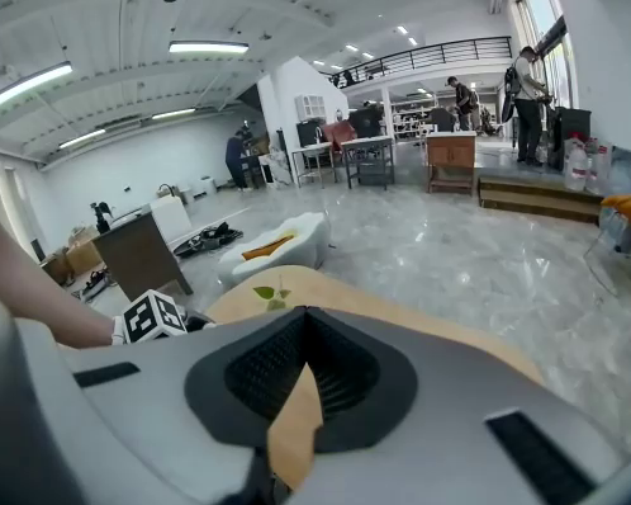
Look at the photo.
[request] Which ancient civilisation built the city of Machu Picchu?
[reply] Machu Picchu was built by the Inca.
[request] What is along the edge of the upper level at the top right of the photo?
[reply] It is a dark metal railing.
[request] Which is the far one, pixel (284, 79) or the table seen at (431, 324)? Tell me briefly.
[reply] Pixel (284, 79), by depth.
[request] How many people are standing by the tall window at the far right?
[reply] One person
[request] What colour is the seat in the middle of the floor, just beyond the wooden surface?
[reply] The seat is white.
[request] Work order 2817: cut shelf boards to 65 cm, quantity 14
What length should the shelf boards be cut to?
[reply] The shelf boards should be cut to 65 cm.
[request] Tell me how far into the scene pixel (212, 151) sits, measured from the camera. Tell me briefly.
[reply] 5.15m from the camera.
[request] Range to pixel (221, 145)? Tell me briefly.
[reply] Roughly 5.25m.
